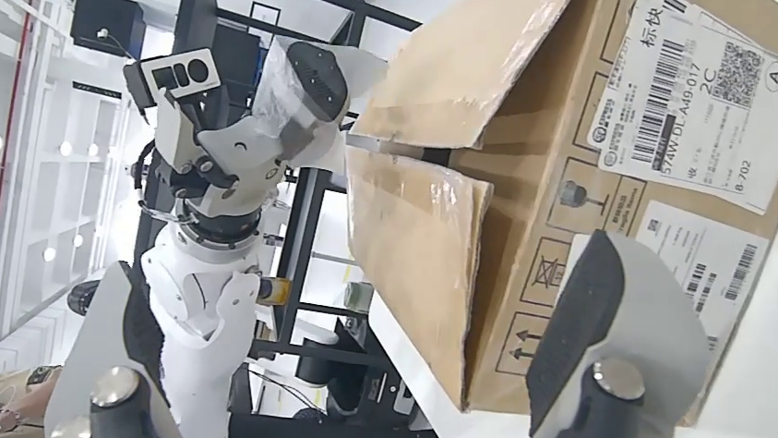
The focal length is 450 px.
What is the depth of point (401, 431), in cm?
102.8
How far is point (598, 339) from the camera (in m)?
0.079
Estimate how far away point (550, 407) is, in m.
0.084
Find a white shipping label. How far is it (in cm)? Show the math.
Pixel: (701, 109)
Edge pixels: (675, 184), (731, 28)
Span in pixels = √((731 − 675)² + (184 − 28)²) = 166 px
Real span ≈ 8.1 cm
Distance = focal length × real span ÷ span in pixels = 450 × 8.1 ÷ 166 = 22.0 cm
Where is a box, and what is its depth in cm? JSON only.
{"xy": [619, 85], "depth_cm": 20.2}
